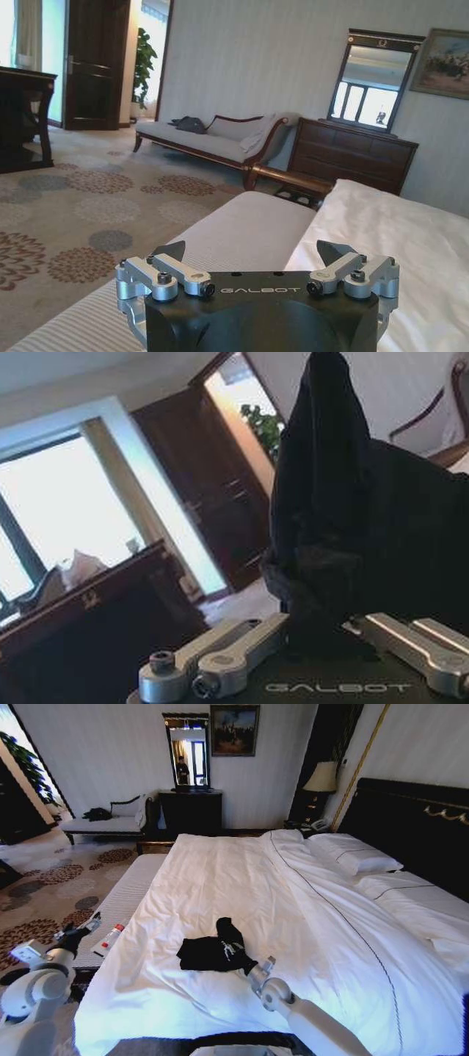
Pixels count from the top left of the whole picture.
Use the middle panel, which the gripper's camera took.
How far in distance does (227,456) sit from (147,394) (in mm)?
988

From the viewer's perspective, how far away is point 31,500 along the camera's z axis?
515.6 cm

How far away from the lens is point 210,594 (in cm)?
538.0

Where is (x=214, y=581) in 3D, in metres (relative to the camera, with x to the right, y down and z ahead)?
(-0.178, 0.522, 5.267)

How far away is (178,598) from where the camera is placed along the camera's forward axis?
3538 millimetres

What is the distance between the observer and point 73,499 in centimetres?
535.0

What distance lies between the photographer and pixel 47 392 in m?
4.682

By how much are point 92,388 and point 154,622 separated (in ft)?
8.159

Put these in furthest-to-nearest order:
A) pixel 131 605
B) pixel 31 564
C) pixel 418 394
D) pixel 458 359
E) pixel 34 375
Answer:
pixel 31 564 → pixel 34 375 → pixel 418 394 → pixel 131 605 → pixel 458 359

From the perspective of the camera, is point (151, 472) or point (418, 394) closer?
point (418, 394)

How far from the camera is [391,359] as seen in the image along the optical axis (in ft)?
12.405

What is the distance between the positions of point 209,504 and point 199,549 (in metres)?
0.440

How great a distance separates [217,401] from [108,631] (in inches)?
119.21

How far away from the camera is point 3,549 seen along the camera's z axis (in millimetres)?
4972

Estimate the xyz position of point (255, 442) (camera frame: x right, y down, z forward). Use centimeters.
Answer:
(22.8, -90.6, 560.4)

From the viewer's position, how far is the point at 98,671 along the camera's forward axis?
125.19 inches

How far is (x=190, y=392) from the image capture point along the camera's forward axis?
5406 millimetres

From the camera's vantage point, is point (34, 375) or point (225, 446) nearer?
point (34, 375)

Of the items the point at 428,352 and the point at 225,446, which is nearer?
the point at 428,352

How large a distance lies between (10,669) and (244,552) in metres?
2.771

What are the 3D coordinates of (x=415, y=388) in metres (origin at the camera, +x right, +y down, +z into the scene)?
(1.346, -1.041, 3.746)

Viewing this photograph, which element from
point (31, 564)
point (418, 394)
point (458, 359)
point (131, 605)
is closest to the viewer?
point (458, 359)

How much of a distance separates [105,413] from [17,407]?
879mm
